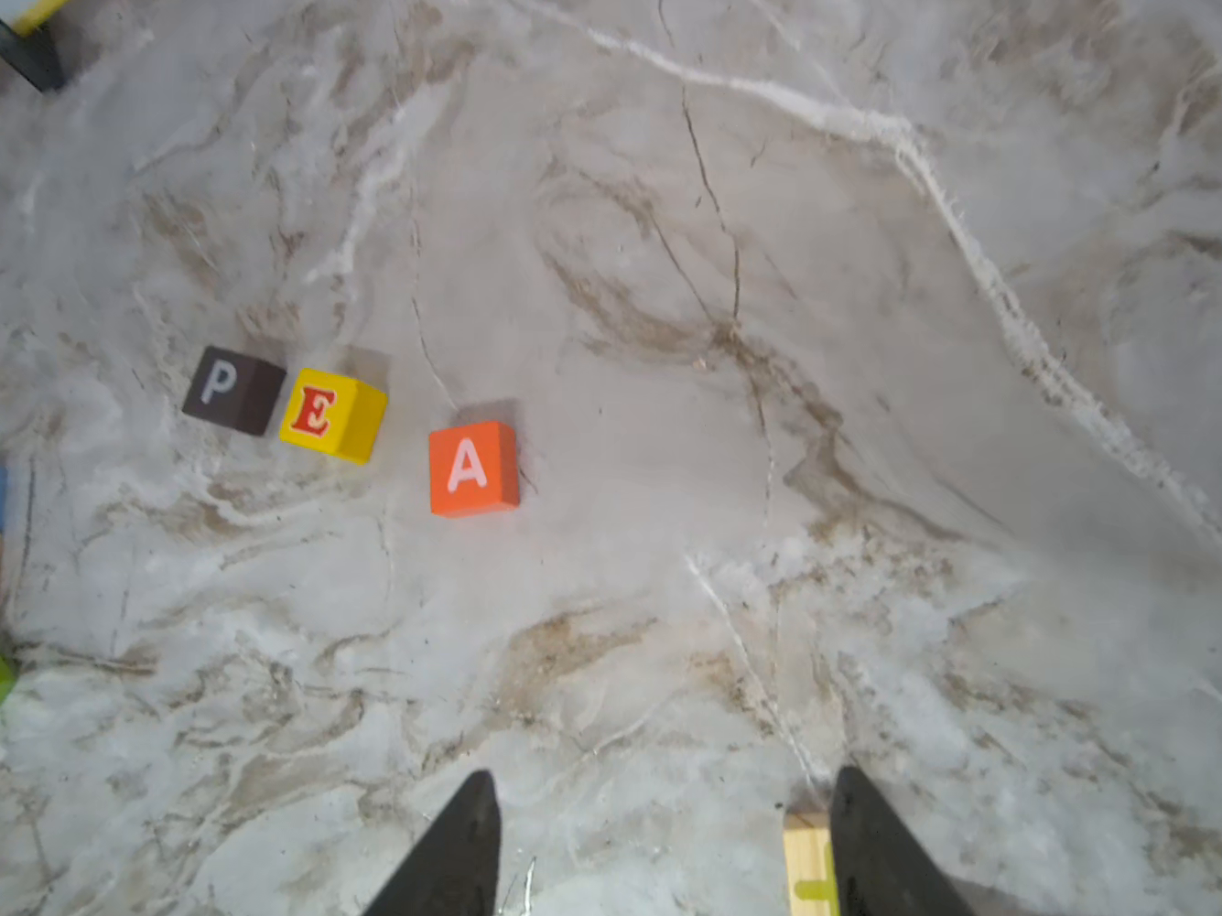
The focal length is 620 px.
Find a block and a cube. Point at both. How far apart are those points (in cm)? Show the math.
Block: at (236, 384), depth ~ 25.4 cm
Cube: at (334, 412), depth ~ 23.7 cm
Gap in the image plane ~ 5.1 cm
Depth gap = 25.4 - 23.7 = 1.7 cm
Straight-line distance = sqrt(gap in the image plane**2 + depth gap**2) = sqrt(5.1**2 + 1.7**2) = 5.4 cm
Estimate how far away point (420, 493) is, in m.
0.245
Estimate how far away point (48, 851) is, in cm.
24.5
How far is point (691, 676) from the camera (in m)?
0.211
